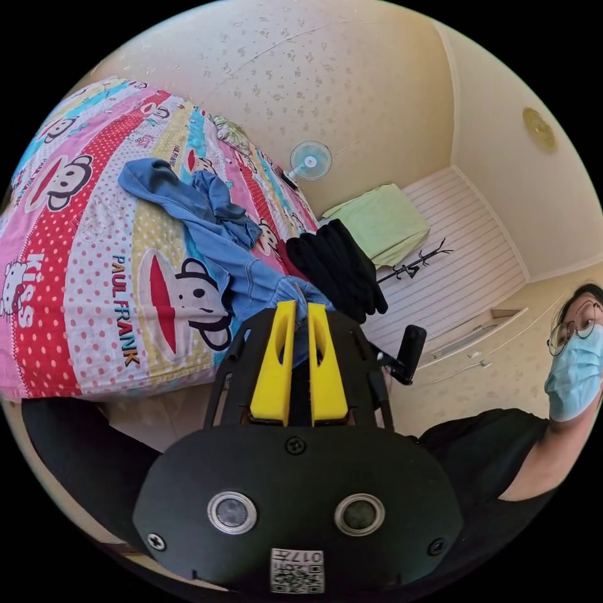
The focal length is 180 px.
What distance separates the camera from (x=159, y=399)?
1.704 feet

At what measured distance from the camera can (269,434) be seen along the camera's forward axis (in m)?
0.049

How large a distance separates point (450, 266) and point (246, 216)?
243.3 cm

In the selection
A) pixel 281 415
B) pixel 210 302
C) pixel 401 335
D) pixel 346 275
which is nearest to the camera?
pixel 281 415

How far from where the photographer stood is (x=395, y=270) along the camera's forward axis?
2028 mm

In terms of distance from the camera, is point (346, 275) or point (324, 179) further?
point (324, 179)

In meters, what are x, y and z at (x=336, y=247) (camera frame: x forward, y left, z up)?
(0.599, -0.113, 0.216)

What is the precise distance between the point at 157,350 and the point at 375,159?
7.887 ft

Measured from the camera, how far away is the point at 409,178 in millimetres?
1825

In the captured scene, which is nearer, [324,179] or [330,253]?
[330,253]

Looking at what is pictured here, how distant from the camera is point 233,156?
2.247ft

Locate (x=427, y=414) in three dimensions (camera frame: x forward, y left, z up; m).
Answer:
(0.733, -0.674, -0.585)

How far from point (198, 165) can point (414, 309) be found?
8.037 ft

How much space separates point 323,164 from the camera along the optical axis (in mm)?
1170

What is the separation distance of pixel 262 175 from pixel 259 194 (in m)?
0.353

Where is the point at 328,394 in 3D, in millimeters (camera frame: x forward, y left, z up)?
(68, -10, -36)

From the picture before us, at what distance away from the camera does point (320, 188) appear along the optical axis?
1.747 metres

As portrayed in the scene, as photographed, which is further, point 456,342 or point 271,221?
point 456,342

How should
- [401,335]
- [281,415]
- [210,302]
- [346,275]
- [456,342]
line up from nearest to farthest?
[281,415]
[210,302]
[346,275]
[456,342]
[401,335]

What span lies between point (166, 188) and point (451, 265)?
267.9cm

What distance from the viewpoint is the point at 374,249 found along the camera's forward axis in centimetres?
191.8

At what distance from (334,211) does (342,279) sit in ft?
6.368

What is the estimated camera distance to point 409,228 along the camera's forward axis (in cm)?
177.7
